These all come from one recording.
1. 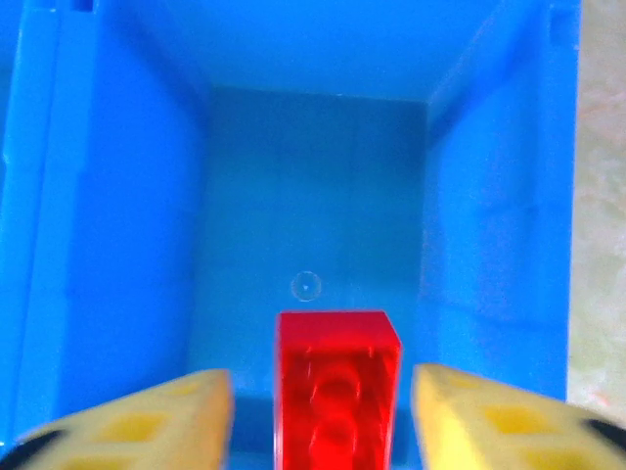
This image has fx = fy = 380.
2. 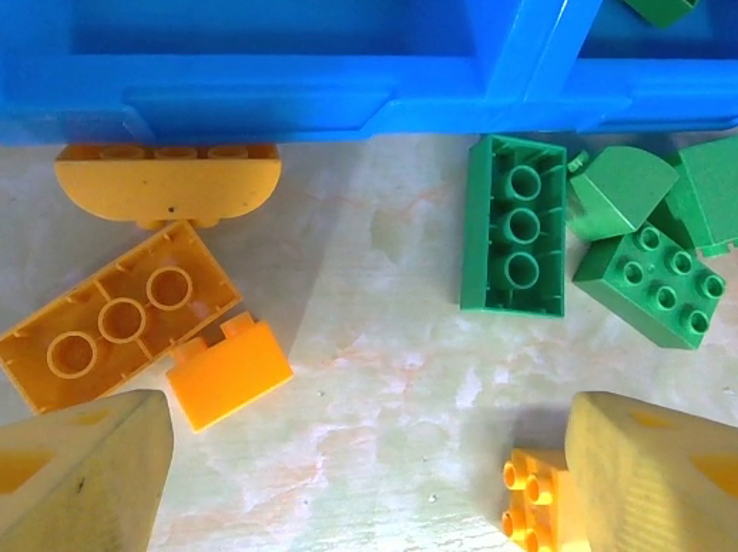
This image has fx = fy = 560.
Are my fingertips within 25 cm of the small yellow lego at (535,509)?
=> Yes.
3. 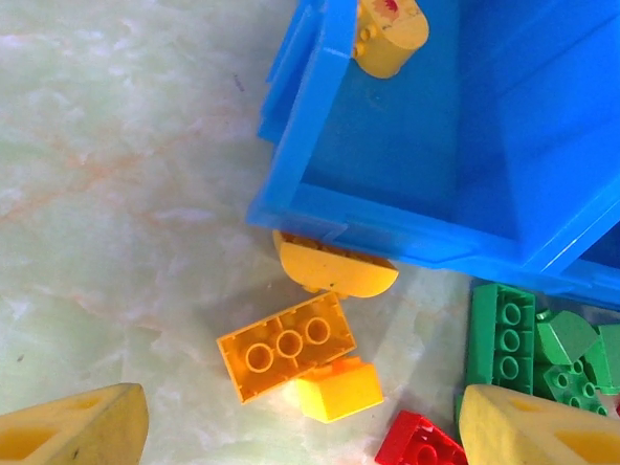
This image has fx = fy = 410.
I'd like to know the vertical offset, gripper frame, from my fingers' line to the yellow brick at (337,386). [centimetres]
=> Down by 7.7 cm.
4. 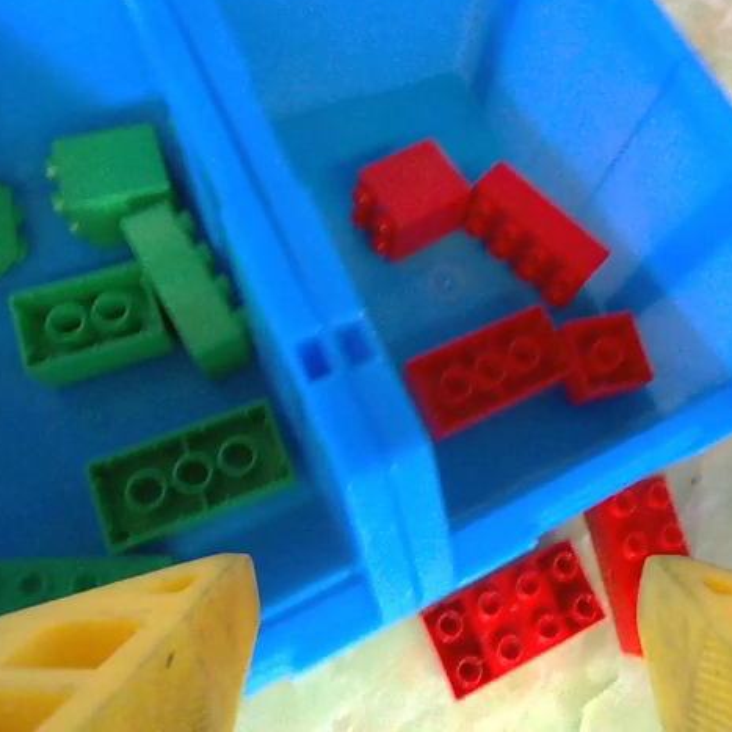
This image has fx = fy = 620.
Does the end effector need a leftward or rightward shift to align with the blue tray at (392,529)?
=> Left.
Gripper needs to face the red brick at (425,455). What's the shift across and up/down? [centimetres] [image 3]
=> Right by 6.4 cm, down by 12.5 cm.
